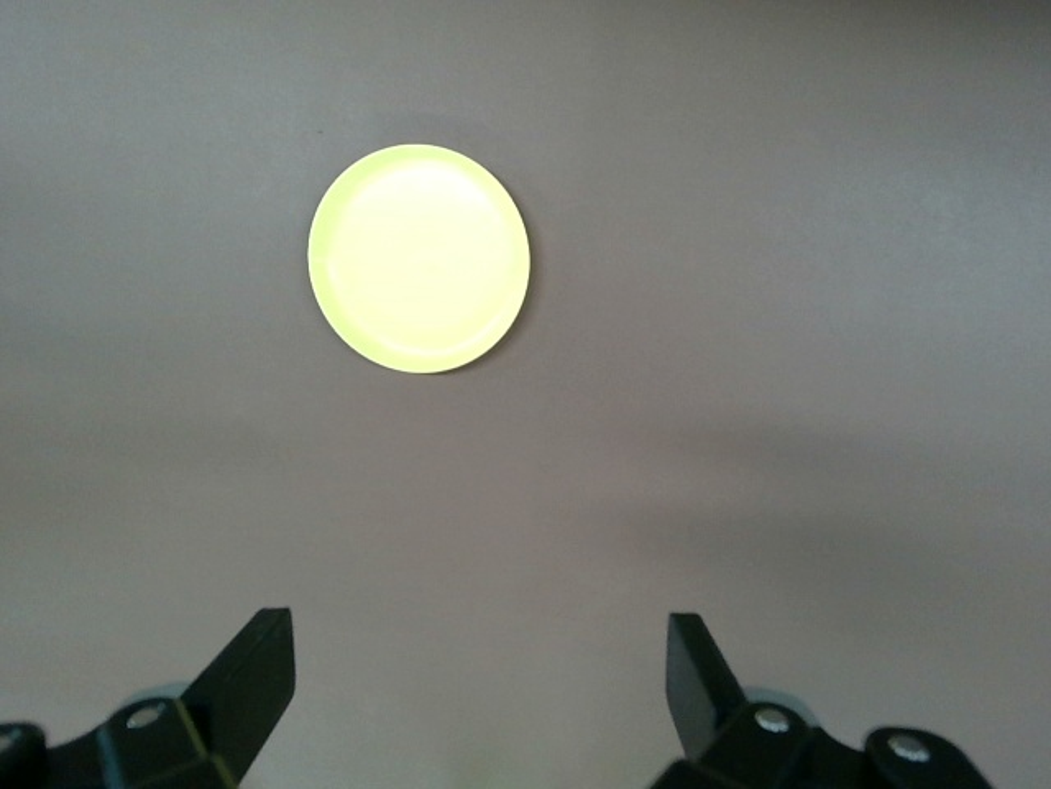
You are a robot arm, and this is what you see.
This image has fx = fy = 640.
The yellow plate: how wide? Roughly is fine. 180 millimetres.
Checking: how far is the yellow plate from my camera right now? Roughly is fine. 526 millimetres.
